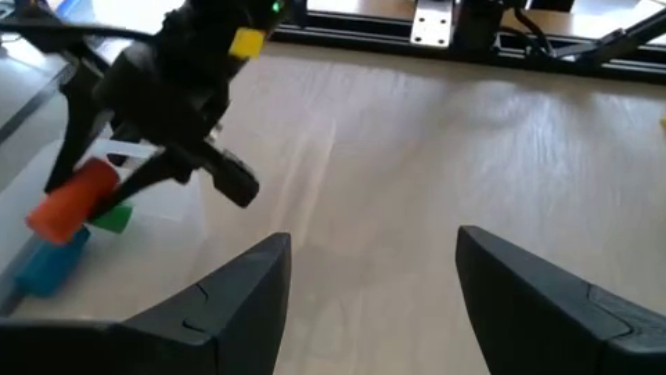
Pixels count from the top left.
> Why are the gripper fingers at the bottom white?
They aren't white; the gripper fingers at the bottom are black or dark grey.
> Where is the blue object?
It is inside the clear plastic container on the left.
> Now find how far the spot at <93, 260> is from the blue block located at <53, 263>. Answer in inches.
1.4
> how far is the spot at <553, 193> from the spot at <61, 212> in real life
Answer in inches.
16.5
> Depth reading at the spot at <593, 130>? Answer in inches.
19.8
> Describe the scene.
A black robot arm on the left grips an orange-red cylinder over a clear plastic container holding blue and green objects. The container sits on a pale wooden surface that is mostly empty. Two dark gripper fingers reach in from the bottom, and a black metal rail runs along the far edge.
